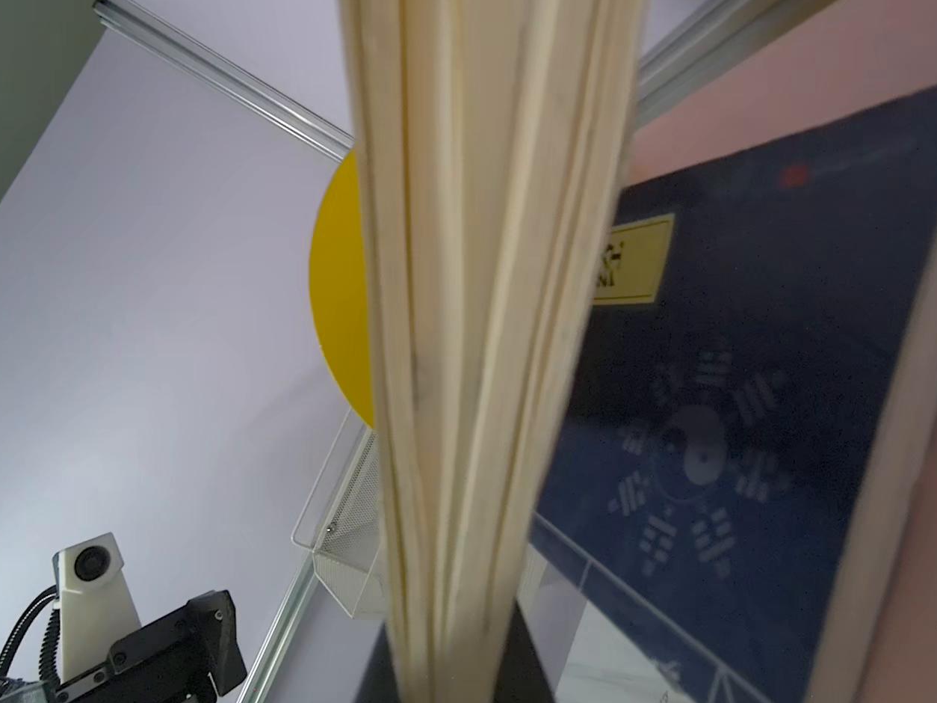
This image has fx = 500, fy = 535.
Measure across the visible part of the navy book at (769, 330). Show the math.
Real span ≈ 13.1 cm
Edges: (667, 677), (831, 123)
Apparent span = √((831 − 667)² + (677 − 123)²) = 578 px
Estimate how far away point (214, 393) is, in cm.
66.5
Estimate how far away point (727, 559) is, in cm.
11.1
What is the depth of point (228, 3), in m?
0.53
